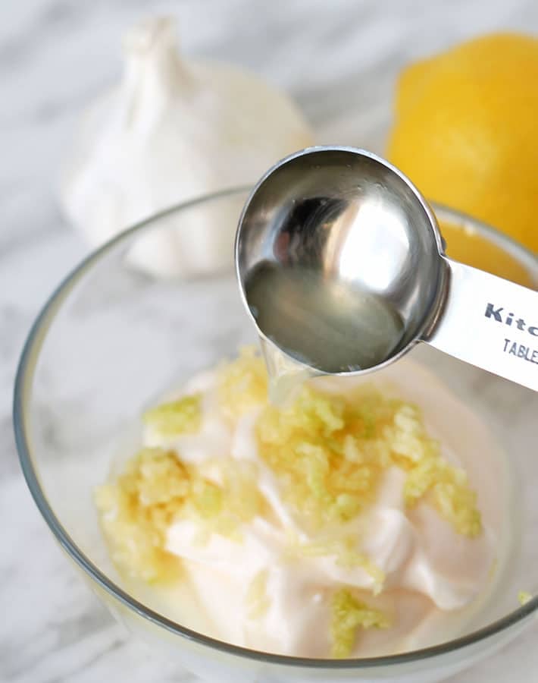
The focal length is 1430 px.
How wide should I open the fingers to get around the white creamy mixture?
78 mm
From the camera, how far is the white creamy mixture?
302 mm
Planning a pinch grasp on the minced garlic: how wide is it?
80 mm
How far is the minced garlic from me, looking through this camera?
307 mm
